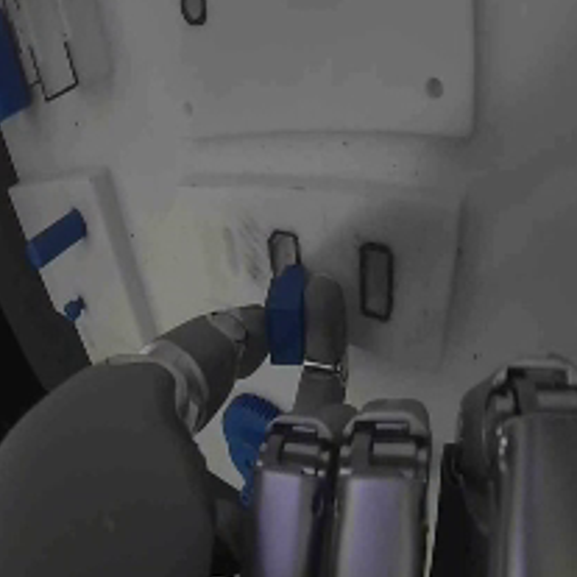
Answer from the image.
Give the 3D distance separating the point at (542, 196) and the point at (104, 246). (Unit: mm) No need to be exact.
218 millimetres.
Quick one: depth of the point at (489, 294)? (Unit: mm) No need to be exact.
116 millimetres.
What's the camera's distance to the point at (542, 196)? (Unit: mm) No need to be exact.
96 millimetres.
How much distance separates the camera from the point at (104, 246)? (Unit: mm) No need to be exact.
215 millimetres.
